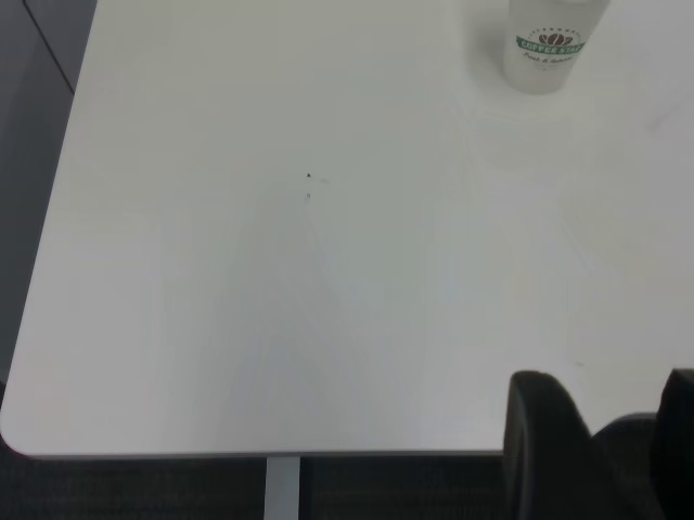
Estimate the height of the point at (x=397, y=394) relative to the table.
~0.0 cm.

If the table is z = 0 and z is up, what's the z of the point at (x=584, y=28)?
~8.0 cm.

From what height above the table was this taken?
~47.0 cm.

